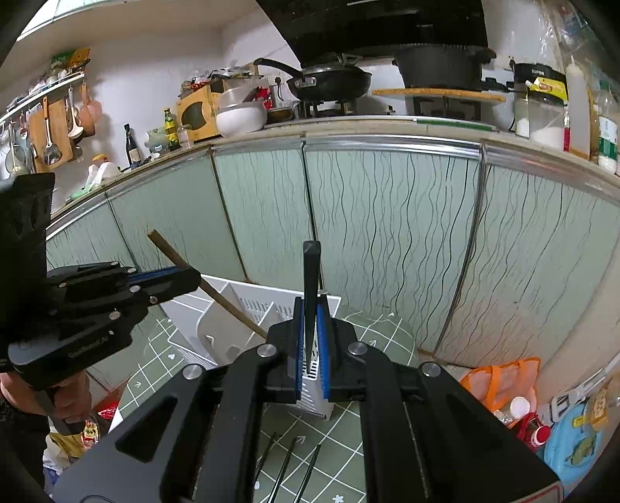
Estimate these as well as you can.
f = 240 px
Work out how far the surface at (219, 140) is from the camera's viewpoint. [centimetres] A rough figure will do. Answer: 79 centimetres from the camera.
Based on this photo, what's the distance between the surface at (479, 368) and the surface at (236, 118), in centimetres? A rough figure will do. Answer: 103 centimetres
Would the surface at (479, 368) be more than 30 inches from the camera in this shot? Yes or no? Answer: No.
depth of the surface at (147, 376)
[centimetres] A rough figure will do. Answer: About 34 centimetres from the camera.
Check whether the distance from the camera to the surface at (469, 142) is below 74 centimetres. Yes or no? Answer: Yes.
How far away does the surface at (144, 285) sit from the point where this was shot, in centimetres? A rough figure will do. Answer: Estimated at 13 centimetres.
